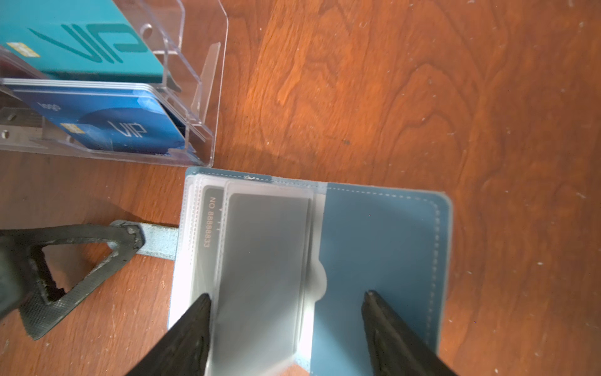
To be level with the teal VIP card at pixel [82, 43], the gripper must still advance 61 mm.
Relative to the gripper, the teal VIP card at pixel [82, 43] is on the left.
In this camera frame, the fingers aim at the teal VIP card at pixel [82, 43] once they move up.
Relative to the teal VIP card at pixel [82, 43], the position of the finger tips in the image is lower.
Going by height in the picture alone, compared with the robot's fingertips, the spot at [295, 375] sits lower.
